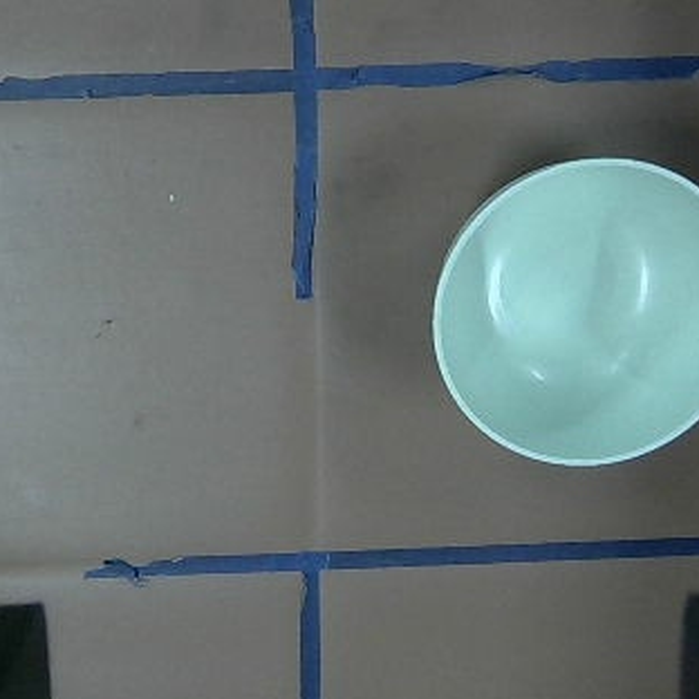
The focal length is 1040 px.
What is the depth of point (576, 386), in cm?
48.2
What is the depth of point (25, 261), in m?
0.474
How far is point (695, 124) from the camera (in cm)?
46.9
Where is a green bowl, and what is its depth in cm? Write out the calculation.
Pixel: (594, 310)
Opposite edges: (593, 160), (593, 464)
Apparent span = 464 - 160 = 304 px
Physical span ≈ 13.3 cm
Distance from the camera = focal length · physical span / apparent span = 1040 · 13.3 / 304 = 45.5 cm
